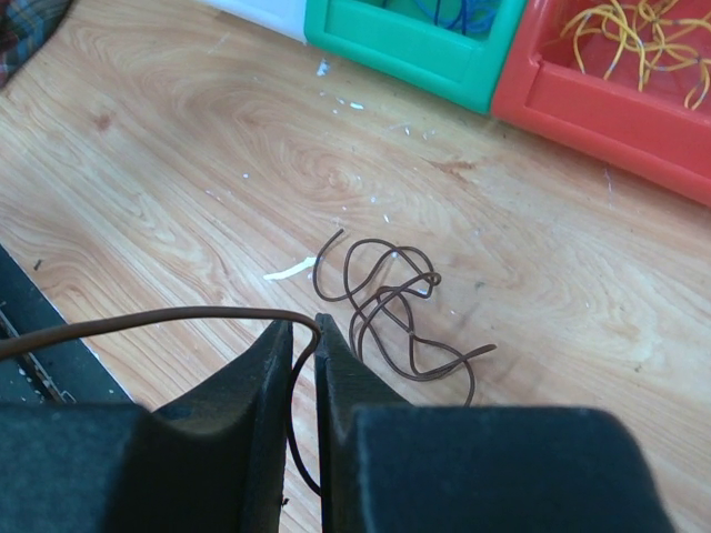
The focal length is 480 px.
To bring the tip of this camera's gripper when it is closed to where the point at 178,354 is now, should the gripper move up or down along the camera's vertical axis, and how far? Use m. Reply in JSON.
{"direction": "down", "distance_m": 0.030}

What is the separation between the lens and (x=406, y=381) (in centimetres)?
22.0

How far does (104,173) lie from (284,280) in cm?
17.0

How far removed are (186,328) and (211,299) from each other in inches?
0.84

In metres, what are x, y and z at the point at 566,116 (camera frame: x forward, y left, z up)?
(0.207, -0.089, 0.064)

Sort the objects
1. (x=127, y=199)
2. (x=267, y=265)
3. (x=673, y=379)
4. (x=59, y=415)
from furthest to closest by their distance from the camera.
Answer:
(x=127, y=199), (x=267, y=265), (x=673, y=379), (x=59, y=415)

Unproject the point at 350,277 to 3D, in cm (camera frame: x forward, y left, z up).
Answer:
(24.6, 0.3, -0.5)

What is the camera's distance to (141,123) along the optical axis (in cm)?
33.2

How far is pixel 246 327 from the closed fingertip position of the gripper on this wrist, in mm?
112

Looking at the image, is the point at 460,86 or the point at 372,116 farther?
the point at 372,116

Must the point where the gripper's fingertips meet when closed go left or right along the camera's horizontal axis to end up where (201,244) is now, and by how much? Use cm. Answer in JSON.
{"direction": "left", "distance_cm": 7.6}

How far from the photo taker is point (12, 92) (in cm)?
39.3

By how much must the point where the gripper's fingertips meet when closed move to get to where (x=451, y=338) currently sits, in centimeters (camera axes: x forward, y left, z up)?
(7.4, -5.9, -1.4)

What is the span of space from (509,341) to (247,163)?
183 mm

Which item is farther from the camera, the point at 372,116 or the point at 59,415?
the point at 372,116

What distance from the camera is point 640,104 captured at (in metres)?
0.192

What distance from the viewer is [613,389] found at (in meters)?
0.199

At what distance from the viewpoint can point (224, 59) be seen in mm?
333

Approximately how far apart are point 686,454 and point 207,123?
1.005 ft

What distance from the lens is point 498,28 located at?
20.9cm

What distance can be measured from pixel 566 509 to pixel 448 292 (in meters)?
0.202

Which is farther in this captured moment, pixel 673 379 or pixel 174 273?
pixel 174 273

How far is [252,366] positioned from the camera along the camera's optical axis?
0.319 feet

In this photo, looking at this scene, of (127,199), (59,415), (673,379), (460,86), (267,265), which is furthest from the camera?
(127,199)

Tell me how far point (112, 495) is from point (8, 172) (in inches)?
16.62

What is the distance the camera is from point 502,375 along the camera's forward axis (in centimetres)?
21.1

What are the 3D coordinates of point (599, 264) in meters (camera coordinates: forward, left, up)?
(0.217, -0.107, 0.001)
